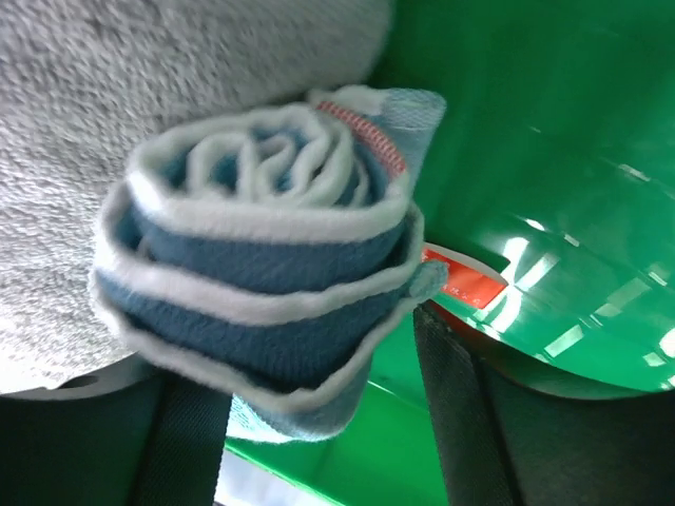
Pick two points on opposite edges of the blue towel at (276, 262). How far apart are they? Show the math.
True span ≈ 6.4 cm
Edges: (94, 264), (419, 262)
Apparent span = √((419 - 94)² + (264 - 262)²) = 325 px
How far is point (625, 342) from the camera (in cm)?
13.7
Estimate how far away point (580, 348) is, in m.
0.15
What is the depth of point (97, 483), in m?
0.06
